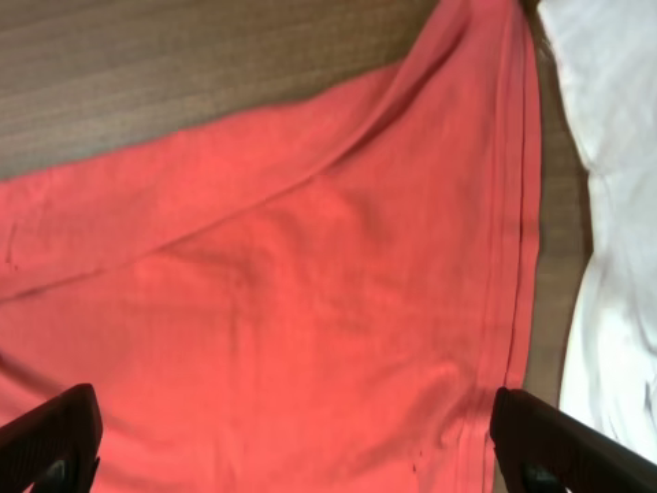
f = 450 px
depth to point <319, 404>: 0.283 metres
camera depth of point <133, 206>: 0.291 metres
point <493, 200> depth (from camera): 0.244 metres
far object point <59, 99> vs point <372, 89>: point <59, 99>
measured depth of point <424, 277>: 0.257 metres
